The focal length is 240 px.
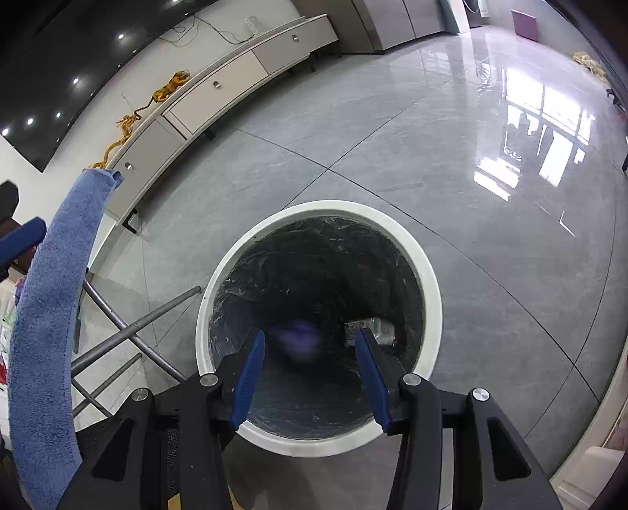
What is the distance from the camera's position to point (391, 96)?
2.402 feet

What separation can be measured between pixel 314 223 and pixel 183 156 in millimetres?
1556

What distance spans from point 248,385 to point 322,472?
0.437 meters

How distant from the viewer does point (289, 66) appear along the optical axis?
1.058m

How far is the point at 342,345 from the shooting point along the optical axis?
1.272 feet

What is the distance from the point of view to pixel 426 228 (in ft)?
1.551

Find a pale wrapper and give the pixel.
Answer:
[374,327]

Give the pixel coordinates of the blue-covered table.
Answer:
(43, 314)

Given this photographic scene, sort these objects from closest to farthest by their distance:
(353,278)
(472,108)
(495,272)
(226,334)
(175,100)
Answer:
(226,334)
(353,278)
(495,272)
(472,108)
(175,100)

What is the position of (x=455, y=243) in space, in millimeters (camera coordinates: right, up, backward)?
(302, 62, -432)

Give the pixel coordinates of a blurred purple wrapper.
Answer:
(300, 337)

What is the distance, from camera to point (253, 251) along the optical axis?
0.947ft

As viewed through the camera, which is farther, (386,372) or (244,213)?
(244,213)

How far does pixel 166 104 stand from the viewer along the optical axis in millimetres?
853

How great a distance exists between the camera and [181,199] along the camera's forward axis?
3.365 ft

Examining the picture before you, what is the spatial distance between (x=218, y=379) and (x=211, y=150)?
1.387 meters

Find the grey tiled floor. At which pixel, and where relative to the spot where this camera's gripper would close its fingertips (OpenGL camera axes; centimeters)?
[451,149], offset (39.6, 38.4, -39.6)

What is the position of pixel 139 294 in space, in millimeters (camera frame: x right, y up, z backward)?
(-742, -93, -858)

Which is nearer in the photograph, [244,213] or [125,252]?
[244,213]

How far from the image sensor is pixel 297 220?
10.53 inches

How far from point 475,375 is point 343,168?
61.5 cm
